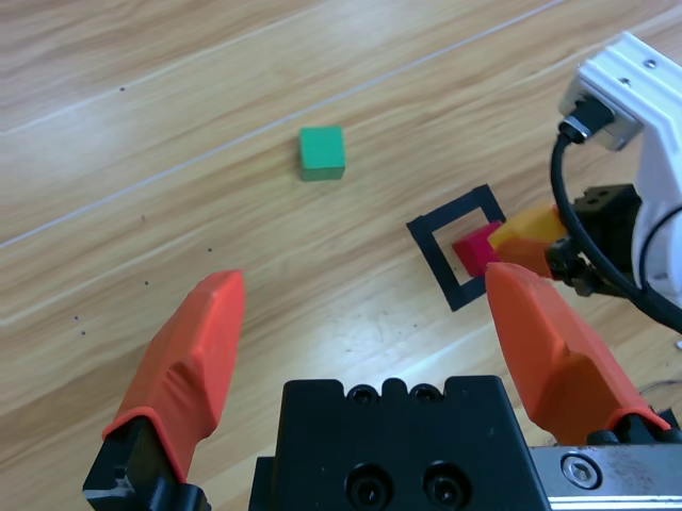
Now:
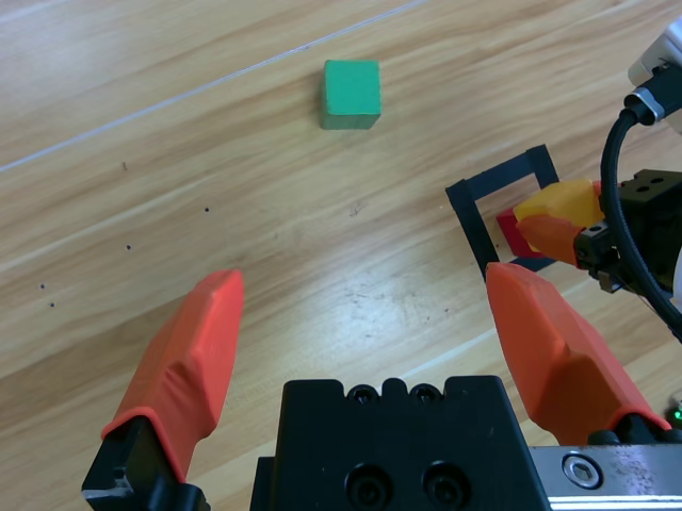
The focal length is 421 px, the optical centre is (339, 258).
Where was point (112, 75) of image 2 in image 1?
[135, 149]
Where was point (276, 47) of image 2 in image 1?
[263, 121]
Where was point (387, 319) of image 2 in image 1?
[364, 336]
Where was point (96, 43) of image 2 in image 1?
[124, 126]
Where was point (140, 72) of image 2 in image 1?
[157, 146]
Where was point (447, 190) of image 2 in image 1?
[407, 224]
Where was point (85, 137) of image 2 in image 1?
[114, 197]
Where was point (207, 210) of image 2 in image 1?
[210, 250]
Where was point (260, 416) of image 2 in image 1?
[258, 425]
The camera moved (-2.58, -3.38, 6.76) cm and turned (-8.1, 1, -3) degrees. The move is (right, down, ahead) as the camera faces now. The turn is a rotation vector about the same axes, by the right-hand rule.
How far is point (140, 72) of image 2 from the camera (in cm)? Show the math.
Match in image 1: (157, 146)
Lens distortion: small
Corrected for the turn = (157, 146) rotated by (8.1, -1, 3) degrees = (147, 68)
Parallax in x = 147 - 140 = 7 px, too small to triangulate
Estimated depth ≈ 32.4 cm
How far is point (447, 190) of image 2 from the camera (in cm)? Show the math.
Match in image 1: (407, 224)
Lens distortion: small
Corrected for the turn = (407, 224) rotated by (8.1, -1, 3) degrees = (404, 167)
Parallax in x = 404 - 447 = -43 px
Pixels from centre = 404 - 339 = 65 px
Depth = (focal length · move right - pixels from centre · move ahead) / parallax = (421 · (-2.58) - 65 · 6.76) / (-43) = (-1086.18 - 439.4) / (-43) = -1525.58 / (-43) = 35.5 cm
